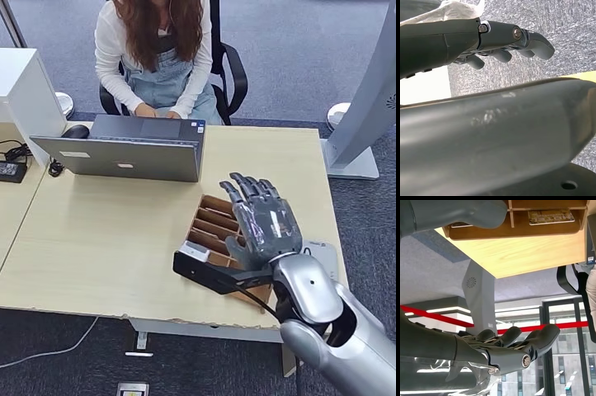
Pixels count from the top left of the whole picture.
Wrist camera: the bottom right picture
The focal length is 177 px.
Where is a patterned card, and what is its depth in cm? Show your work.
Position in the image: (550, 216)
Edge pixels: (528, 218), (572, 216)
Apparent size = √((572 − 528)² + (218 − 216)²) = 44 px
Physical size ≈ 5.6 cm
Distance = focal length × physical size / apparent size = 177 × 5.6 / 44 = 22.5 cm
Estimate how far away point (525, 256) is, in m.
0.59
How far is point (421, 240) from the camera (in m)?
1.77
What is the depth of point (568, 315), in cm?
418.0
